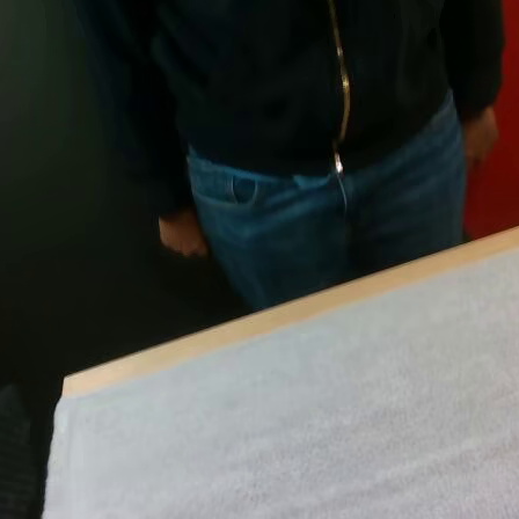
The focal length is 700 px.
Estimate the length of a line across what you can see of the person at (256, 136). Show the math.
Physical span ~ 54.8 cm
Endpoints: (115, 136), (494, 136)
Span in pixels = 494 - 115 = 379 px
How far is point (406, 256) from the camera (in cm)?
98.3
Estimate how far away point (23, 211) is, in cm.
114.3
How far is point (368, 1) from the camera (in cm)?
78.1
